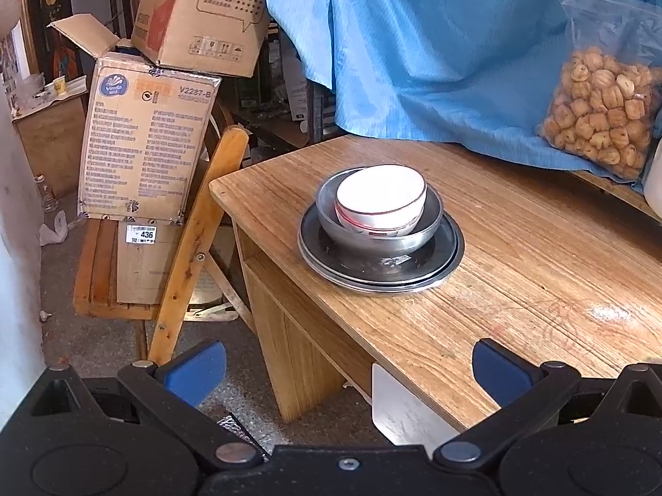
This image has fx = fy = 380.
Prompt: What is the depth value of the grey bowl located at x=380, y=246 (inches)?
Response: The camera is 13.4 in from the grey bowl located at x=380, y=246.

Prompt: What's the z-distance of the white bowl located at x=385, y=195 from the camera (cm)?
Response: Around 35.7 cm.

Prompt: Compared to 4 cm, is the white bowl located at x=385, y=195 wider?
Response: yes

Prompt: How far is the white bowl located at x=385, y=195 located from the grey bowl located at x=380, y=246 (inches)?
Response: Around 2.0 in.

